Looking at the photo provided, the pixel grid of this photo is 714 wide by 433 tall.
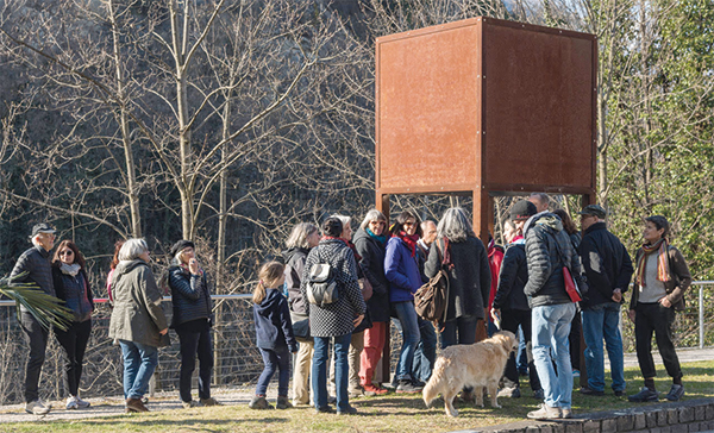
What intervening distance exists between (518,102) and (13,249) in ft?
130

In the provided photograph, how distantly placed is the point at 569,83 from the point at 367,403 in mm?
4744

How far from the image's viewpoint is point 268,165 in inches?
2062

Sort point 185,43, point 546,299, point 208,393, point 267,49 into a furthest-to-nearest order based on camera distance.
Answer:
point 267,49 → point 185,43 → point 208,393 → point 546,299

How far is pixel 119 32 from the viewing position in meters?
34.2

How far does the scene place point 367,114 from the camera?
47750 mm

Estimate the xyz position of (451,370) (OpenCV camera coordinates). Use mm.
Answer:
(820, 1335, 14281)

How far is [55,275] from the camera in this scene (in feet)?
55.7

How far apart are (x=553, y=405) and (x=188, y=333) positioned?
13.3 ft

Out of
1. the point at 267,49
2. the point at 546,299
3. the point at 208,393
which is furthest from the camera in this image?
the point at 267,49

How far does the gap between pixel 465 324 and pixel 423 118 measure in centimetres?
319

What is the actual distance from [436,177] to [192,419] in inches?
179

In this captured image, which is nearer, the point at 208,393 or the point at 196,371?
the point at 208,393

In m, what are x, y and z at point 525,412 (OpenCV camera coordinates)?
(1.53, 1.78, 14.98)

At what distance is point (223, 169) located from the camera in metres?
35.9

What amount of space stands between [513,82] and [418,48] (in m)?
1.29

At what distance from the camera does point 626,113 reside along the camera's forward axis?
43469 mm

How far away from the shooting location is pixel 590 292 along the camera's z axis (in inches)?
654

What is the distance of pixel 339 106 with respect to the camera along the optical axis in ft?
143

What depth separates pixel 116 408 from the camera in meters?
17.5

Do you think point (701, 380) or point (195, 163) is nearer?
point (701, 380)

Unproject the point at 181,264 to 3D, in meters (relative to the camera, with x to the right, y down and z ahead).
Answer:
(-1.78, 0.49, 16.70)

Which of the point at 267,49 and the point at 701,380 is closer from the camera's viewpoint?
the point at 701,380
